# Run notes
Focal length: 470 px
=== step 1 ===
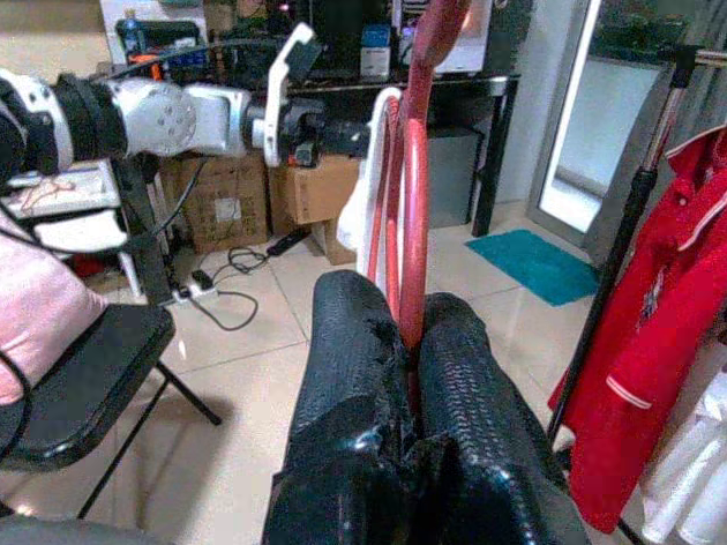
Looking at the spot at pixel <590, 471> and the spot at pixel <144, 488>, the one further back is the spot at pixel <144, 488>.
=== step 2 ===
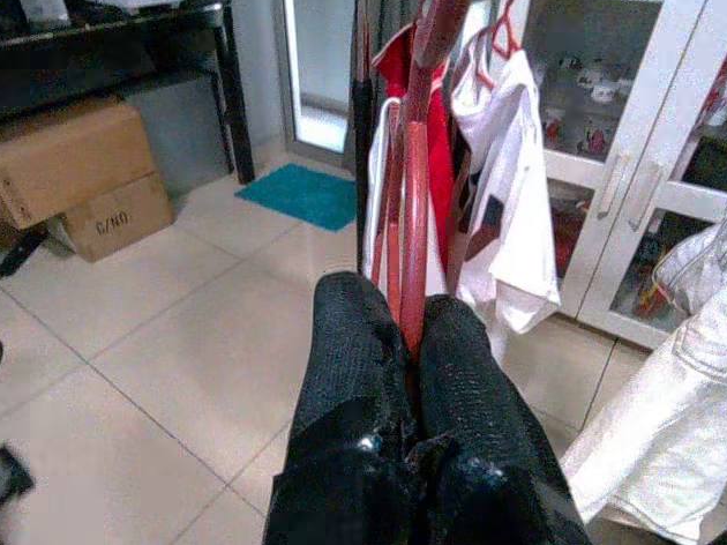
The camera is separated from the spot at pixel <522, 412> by 66 millimetres.
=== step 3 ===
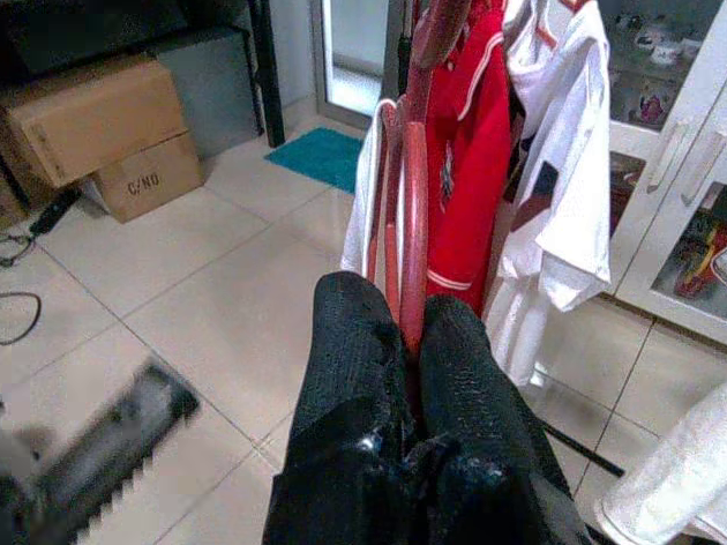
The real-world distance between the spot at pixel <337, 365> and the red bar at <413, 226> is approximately 33 millimetres.
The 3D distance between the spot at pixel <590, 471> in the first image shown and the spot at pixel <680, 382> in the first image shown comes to 269 millimetres.
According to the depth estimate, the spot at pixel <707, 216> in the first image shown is 542 millimetres from the camera.
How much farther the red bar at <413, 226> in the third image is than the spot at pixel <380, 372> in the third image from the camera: 22 millimetres.
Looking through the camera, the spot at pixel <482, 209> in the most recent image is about 508 millimetres away.
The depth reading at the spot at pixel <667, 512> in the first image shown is 623 millimetres.
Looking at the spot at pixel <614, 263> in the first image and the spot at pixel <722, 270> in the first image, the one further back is the spot at pixel <614, 263> in the first image.
